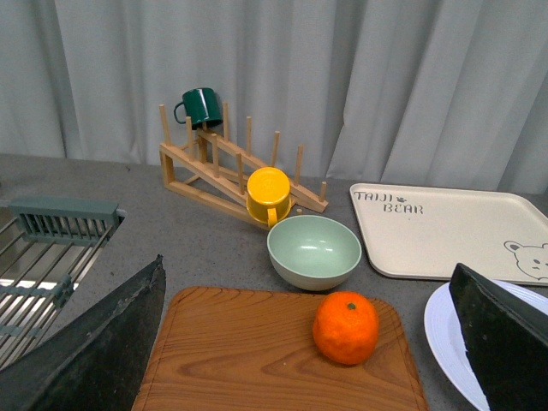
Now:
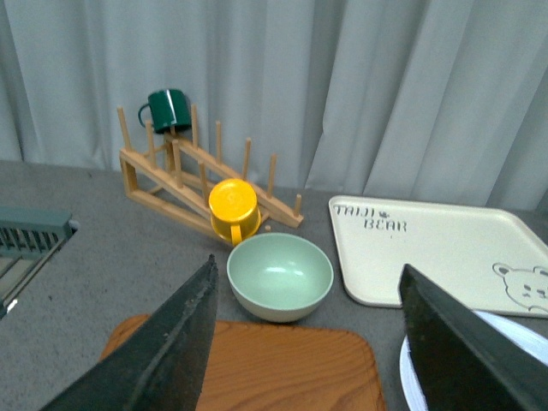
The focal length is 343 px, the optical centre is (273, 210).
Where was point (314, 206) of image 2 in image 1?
[336, 193]
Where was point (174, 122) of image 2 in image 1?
[206, 118]
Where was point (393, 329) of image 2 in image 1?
[415, 297]
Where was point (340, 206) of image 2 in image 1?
[360, 193]
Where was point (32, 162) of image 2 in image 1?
[75, 158]
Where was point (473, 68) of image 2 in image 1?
[483, 61]
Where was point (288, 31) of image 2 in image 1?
[312, 32]
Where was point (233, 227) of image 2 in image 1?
[269, 209]
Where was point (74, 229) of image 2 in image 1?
[122, 217]
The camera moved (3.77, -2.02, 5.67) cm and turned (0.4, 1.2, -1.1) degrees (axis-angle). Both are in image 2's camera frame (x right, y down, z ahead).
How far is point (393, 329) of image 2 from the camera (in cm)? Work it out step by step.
Same point in image 1: (415, 297)
Lens distortion: small
Corrected for the turn = (415, 297) rotated by (-0.4, -1.2, 1.1) degrees = (405, 301)
Parallax in y = 301 − 329 = -28 px
Pixels from centre = 301 − 210 = 91 px
Depth = (focal length × move down − pixels from centre × move ahead) ÷ parallax = (343 × (-2.02) − 91 × 5.67) ÷ (-28) = (-692.86 − 515.97) ÷ (-28) = -1208.83 ÷ (-28) = 43.2 cm
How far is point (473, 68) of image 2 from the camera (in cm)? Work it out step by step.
Same point in image 1: (483, 61)
Lens distortion: small
Corrected for the turn = (483, 61) rotated by (-0.4, -1.2, 1.1) degrees = (475, 70)
Parallax in x = 475 − 473 = 2 px, too small to triangulate
Depth ≈ 58.5 cm
